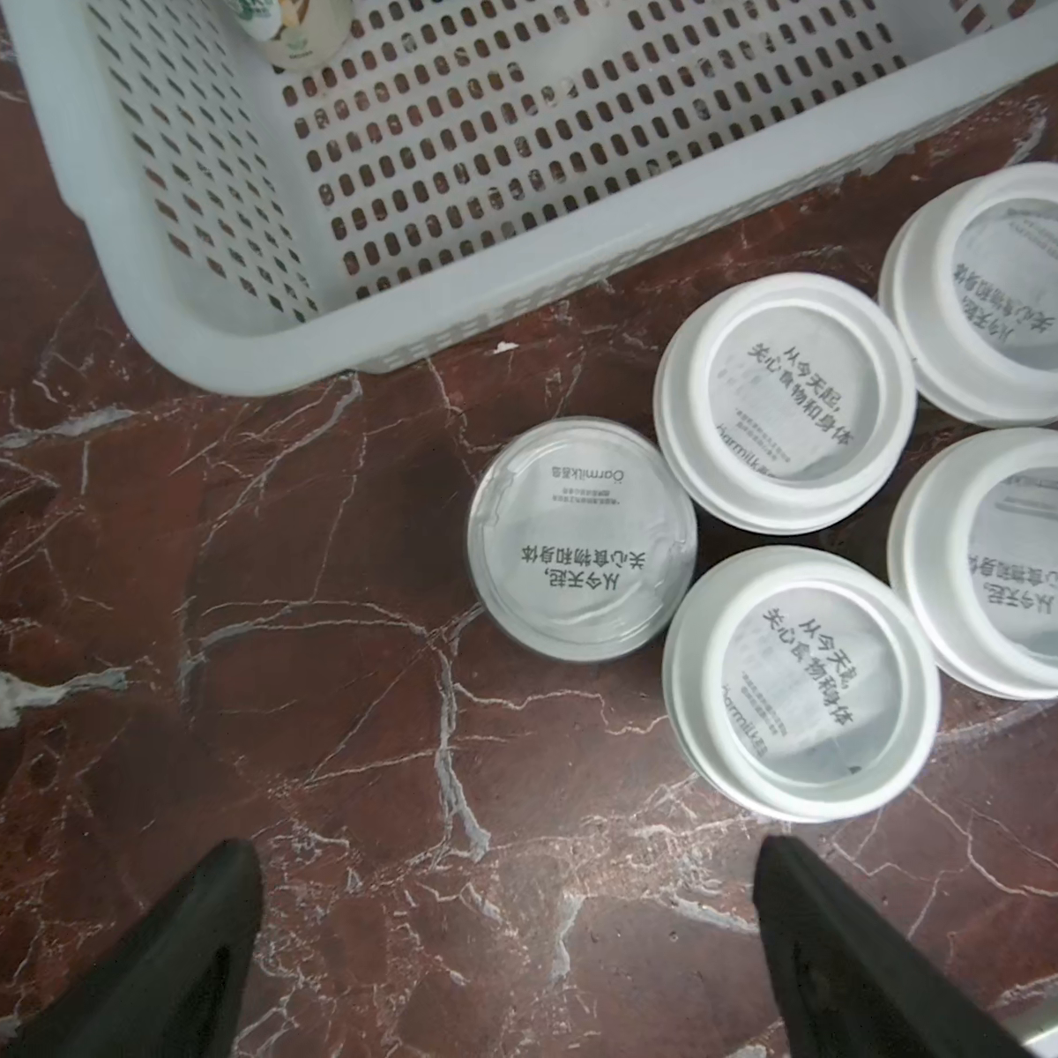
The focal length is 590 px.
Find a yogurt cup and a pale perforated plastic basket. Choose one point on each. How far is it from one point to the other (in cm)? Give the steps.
Yogurt cup: at (580, 526), depth ≈ 18.9 cm
Pale perforated plastic basket: at (333, 218), depth ≈ 25.6 cm
Offset across the image ≈ 15.9 cm
Depth offset = 25.6 - 18.9 = 6.7 cm
Total distance = √(offset across the image² + depth offset²) = √(15.9² + 6.7²) = 17.3 cm
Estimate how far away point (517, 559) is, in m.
0.186
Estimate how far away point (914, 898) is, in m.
0.224
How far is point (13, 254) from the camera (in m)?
0.266
